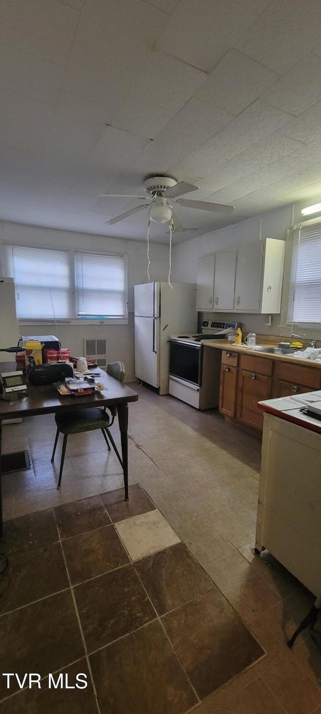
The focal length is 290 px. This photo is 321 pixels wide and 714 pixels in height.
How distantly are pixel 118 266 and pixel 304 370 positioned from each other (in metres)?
3.49

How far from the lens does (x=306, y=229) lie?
2.94 metres

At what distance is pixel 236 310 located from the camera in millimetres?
3539

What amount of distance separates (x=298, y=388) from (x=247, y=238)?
86.8 inches

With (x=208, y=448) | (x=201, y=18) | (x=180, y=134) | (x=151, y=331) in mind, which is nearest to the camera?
(x=201, y=18)

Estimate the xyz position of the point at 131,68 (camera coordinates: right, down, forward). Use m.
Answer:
(-0.14, -1.38, 1.39)

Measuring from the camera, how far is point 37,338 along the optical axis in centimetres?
293

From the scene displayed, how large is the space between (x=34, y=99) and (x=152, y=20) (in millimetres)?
815

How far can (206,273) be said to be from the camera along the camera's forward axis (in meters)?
4.00

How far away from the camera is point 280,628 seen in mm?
1226

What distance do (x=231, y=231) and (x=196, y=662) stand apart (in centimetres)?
412

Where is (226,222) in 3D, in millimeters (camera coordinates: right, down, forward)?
(871, -1772, 3850)

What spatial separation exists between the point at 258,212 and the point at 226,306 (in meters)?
1.13

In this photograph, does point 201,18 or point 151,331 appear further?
point 151,331

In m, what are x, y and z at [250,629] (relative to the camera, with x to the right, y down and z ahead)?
(0.37, 1.14, 1.22)

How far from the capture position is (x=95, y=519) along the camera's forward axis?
1.83 meters

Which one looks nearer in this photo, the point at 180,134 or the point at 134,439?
the point at 180,134

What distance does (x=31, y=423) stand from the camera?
3.33 meters

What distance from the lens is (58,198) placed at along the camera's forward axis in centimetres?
306

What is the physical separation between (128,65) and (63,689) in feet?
8.46

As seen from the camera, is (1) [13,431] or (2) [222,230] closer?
(1) [13,431]

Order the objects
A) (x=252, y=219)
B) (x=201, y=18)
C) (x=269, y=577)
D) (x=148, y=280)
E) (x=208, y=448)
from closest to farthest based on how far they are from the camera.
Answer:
(x=201, y=18) < (x=269, y=577) < (x=208, y=448) < (x=252, y=219) < (x=148, y=280)

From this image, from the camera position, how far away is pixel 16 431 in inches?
121
